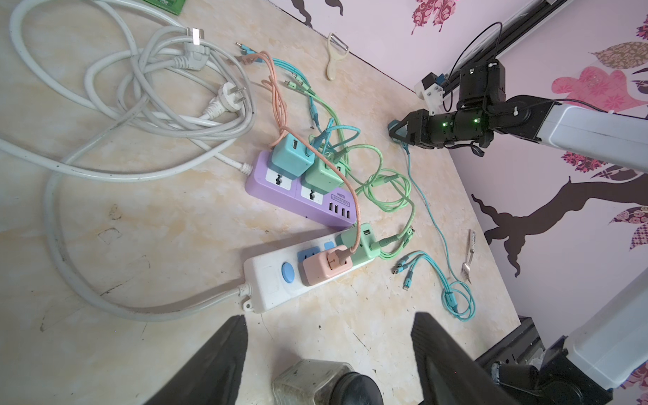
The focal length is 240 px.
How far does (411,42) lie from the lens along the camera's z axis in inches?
27.47

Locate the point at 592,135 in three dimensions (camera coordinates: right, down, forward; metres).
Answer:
(0.367, -0.086, 0.312)

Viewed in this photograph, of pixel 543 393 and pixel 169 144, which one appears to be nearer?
pixel 169 144

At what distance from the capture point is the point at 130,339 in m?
0.195

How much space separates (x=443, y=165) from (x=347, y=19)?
465mm

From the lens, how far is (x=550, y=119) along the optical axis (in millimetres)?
338

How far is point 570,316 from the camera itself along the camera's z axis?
593mm

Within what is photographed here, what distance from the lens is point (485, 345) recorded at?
1.571ft

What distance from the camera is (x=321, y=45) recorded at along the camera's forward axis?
1.796ft

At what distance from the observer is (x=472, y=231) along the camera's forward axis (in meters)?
0.637

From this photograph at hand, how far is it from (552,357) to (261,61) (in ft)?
2.097

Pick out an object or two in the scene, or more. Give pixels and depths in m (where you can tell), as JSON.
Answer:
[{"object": "green adapter", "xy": [364, 246]}, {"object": "dark-lidded jar", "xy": [316, 388], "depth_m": 0.186}, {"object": "pink adapter", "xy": [325, 266], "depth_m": 0.236}, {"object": "purple power strip", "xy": [308, 210], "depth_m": 0.319}, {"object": "white power strip", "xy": [268, 282], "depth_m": 0.243}]

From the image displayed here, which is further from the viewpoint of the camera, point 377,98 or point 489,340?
point 377,98

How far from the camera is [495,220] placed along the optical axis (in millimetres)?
730

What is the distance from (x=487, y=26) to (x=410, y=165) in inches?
20.67

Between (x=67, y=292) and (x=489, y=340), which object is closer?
(x=67, y=292)

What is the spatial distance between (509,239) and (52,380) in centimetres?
90.9

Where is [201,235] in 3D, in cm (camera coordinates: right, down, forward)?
(-12.8, 3.2, 25.2)
